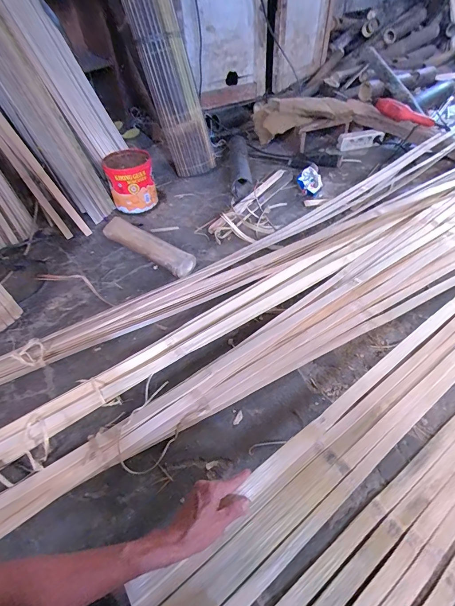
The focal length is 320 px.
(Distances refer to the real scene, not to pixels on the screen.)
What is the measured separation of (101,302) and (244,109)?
1219 mm

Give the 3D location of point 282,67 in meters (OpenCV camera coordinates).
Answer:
(0.255, -1.088, 1.502)

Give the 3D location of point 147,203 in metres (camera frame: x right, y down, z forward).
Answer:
(-0.270, -0.333, 1.091)

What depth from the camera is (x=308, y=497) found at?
0.532 m

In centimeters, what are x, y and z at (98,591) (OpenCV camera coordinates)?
(-14.9, 33.3, 37.4)

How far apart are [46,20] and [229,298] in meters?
1.158

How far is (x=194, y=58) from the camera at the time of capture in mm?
1292

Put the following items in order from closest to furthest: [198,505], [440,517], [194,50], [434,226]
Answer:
[198,505], [440,517], [434,226], [194,50]

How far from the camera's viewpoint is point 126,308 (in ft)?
2.541

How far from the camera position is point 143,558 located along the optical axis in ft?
1.308

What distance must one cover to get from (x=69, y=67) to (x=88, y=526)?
132.9 cm

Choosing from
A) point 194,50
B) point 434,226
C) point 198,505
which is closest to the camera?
point 198,505

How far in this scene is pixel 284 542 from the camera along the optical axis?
0.494 m

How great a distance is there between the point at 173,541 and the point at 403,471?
0.394m

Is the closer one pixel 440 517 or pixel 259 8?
pixel 440 517

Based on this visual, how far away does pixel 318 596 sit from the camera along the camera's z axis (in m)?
0.450

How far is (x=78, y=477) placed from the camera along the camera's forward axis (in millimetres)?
539

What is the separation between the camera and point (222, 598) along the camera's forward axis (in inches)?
17.86

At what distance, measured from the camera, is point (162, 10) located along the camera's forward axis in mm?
985

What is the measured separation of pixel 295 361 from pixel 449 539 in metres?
0.363

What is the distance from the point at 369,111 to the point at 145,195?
1.042 meters

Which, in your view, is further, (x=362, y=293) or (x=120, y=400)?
(x=362, y=293)

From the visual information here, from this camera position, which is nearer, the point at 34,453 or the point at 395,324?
the point at 34,453
